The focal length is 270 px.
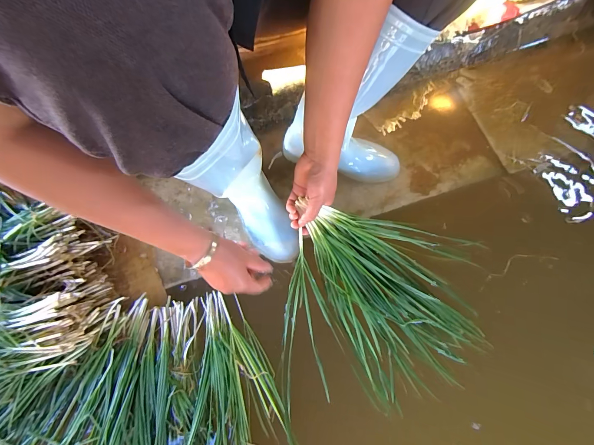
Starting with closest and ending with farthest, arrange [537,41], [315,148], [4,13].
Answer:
[4,13], [315,148], [537,41]

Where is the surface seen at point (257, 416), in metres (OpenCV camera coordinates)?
(-0.064, 0.313, 0.442)

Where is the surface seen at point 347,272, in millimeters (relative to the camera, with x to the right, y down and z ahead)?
(87, 87, 476)

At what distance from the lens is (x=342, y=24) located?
0.990ft

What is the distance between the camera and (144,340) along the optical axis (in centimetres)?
47.2

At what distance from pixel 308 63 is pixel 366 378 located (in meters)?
0.486

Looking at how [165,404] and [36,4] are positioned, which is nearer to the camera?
[36,4]

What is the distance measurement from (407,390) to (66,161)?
1.858 ft

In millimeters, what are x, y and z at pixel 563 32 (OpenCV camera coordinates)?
(643, -458, 658)

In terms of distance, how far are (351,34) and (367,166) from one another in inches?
10.62

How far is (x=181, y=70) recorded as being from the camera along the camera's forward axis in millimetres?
171

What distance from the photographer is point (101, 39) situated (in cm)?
12.3

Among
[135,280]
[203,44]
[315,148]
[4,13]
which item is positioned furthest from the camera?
[135,280]

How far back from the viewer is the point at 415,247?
0.509 meters

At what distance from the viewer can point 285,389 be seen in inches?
17.61

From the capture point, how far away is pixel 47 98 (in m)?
0.147

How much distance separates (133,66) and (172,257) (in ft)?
1.503

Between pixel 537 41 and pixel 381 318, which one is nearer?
pixel 381 318

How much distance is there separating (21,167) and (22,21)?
194 millimetres

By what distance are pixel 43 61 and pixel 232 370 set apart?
1.513 feet

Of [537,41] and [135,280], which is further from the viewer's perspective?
[537,41]

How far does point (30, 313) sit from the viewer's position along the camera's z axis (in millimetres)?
403

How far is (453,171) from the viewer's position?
578 mm
